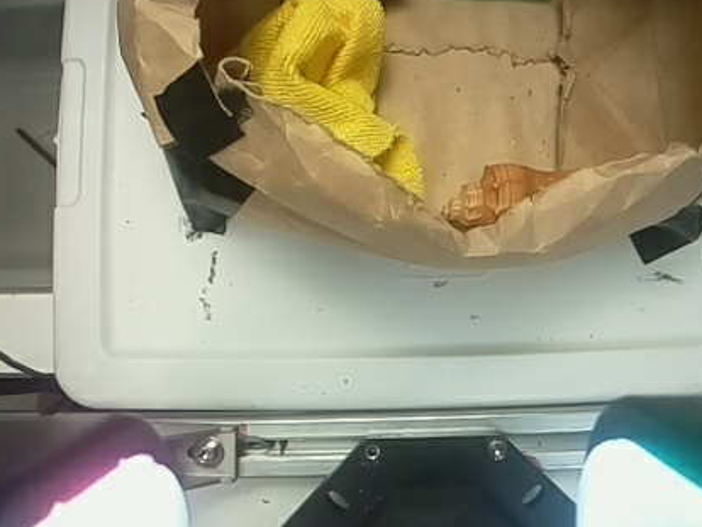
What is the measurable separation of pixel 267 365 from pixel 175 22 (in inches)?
6.64

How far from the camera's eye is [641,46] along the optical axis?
29.3cm

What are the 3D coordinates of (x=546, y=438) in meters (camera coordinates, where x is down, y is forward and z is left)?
(0.088, 0.279, -0.099)

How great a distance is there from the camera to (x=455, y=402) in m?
0.28

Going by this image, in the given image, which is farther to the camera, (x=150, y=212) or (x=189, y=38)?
(x=150, y=212)

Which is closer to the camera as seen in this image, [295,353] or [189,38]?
[189,38]

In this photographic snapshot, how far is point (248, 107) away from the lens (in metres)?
0.18

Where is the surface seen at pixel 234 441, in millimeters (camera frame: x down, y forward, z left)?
(90, 284, 59)

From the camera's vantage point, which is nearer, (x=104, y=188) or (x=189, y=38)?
(x=189, y=38)

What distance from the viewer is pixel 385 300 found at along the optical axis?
28.7 centimetres

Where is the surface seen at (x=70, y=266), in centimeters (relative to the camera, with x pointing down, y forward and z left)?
(0.2, 29.6, 15.0)

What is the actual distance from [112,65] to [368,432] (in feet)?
0.79

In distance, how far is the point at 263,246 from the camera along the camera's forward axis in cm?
29.2

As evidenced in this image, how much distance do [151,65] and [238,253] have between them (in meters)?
0.12

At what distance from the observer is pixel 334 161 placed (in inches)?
7.01

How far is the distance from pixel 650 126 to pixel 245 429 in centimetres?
26.7

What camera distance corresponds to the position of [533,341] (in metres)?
0.28

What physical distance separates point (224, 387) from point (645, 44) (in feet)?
0.95

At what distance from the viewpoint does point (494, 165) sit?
288 mm

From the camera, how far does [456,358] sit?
28.2cm

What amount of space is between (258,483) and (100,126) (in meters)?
0.21
